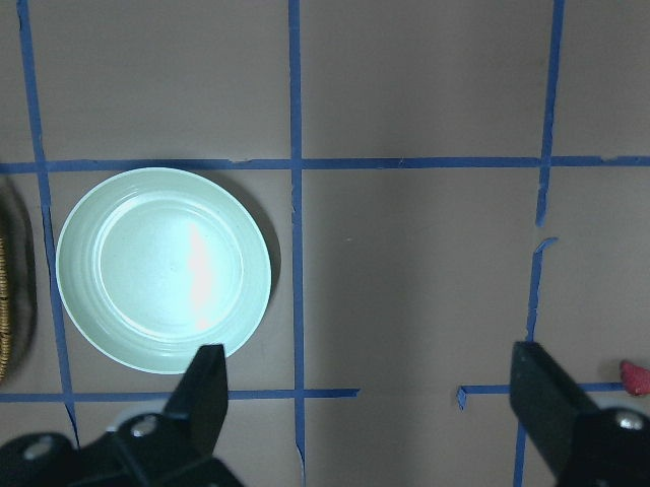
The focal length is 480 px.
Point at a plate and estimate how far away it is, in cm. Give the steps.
Location: (164, 266)
Edge pixels: (64, 305), (260, 232)
Apparent size = sqrt((260 - 64)^2 + (305 - 232)^2) = 209 px
Real size ≈ 19.8 cm
Distance from the camera = focal length * real size / apparent size = 480 * 19.8 / 209 = 45.5 cm
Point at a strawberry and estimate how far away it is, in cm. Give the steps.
Location: (635, 377)
Edge pixels: (634, 364), (634, 395)
Apparent size = 395 - 364 = 31 px
Real size ≈ 3.1 cm
Distance from the camera = focal length * real size / apparent size = 480 * 3.1 / 31 = 48.0 cm
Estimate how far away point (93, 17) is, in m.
0.423
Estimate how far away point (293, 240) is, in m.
0.468
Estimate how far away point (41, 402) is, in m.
0.493
